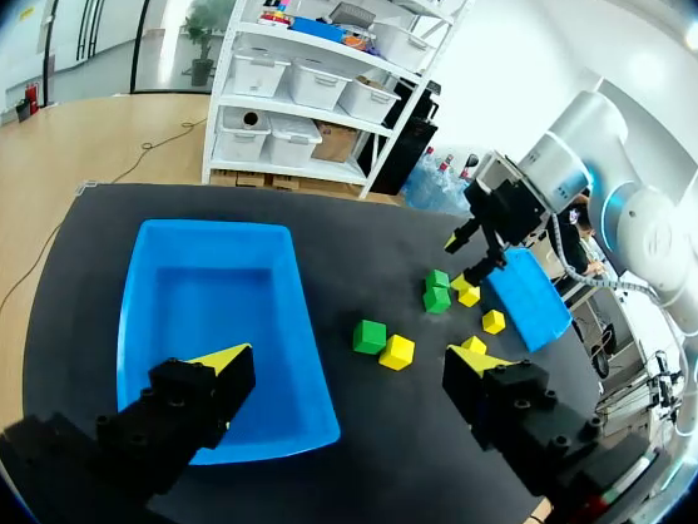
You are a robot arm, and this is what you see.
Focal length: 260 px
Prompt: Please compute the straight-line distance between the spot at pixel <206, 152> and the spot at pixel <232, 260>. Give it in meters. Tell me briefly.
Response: distance from the spot at pixel <206, 152> to the spot at pixel <232, 260> is roughly 1.298 meters

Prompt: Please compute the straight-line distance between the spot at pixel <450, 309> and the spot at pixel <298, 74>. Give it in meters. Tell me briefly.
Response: distance from the spot at pixel <450, 309> to the spot at pixel <298, 74> is roughly 1.355 meters

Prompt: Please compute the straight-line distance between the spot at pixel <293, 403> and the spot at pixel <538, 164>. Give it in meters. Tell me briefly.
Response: distance from the spot at pixel <293, 403> to the spot at pixel <538, 164> is roughly 0.409 meters

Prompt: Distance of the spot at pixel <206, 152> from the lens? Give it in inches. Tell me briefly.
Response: The spot at pixel <206, 152> sits 48.5 inches from the camera.

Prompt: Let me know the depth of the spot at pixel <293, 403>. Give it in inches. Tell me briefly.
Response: The z-distance from the camera to the spot at pixel <293, 403> is 9.3 inches.

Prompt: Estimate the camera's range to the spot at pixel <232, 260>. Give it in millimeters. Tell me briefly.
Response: The camera is separated from the spot at pixel <232, 260> by 295 millimeters.

